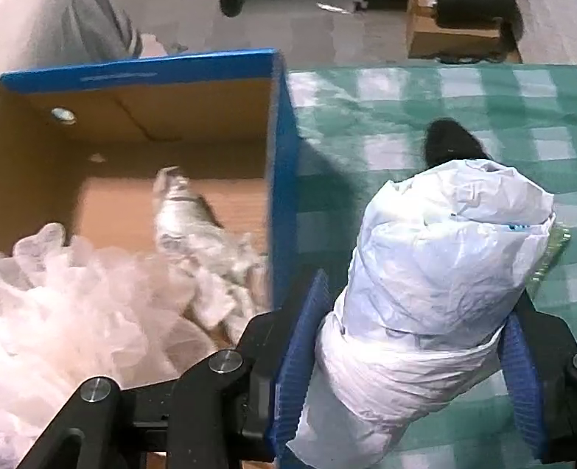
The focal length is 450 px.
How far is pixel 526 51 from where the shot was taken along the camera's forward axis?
101.8cm

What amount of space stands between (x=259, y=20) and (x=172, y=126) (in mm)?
1055

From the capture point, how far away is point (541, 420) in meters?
0.067

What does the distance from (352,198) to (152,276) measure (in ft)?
0.507

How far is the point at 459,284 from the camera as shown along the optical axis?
0.081 m

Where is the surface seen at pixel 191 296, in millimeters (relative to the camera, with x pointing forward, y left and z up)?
(292, 65, -41)

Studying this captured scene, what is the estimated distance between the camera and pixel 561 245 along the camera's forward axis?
0.973 ft

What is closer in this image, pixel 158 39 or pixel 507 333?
pixel 507 333

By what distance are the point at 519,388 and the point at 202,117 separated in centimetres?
28.5

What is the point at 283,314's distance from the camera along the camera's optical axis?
4.02 inches

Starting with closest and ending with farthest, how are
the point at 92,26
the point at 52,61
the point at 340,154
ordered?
the point at 340,154
the point at 52,61
the point at 92,26

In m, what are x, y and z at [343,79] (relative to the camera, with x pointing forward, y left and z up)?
(0.355, -0.043, 0.126)

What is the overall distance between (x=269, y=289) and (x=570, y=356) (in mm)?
150

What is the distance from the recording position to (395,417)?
3.90 inches

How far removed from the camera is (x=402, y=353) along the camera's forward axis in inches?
3.58

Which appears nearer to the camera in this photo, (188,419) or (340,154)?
(188,419)

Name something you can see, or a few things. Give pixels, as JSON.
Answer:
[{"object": "white mesh bath pouf", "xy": [61, 325]}, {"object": "blue-sided cardboard box", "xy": [278, 194]}]

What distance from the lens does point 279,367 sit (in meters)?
0.086
